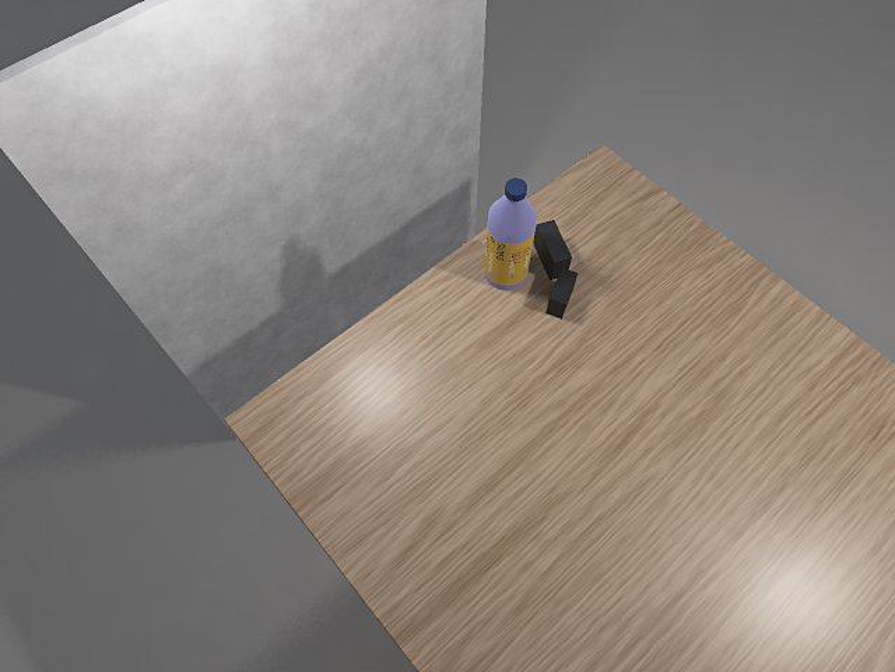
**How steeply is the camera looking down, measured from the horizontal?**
62 degrees

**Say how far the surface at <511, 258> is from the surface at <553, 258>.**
8 centimetres

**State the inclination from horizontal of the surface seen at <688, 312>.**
0 degrees

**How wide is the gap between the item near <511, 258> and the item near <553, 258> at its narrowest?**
3 centimetres

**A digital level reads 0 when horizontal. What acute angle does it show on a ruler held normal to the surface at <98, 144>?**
0 degrees

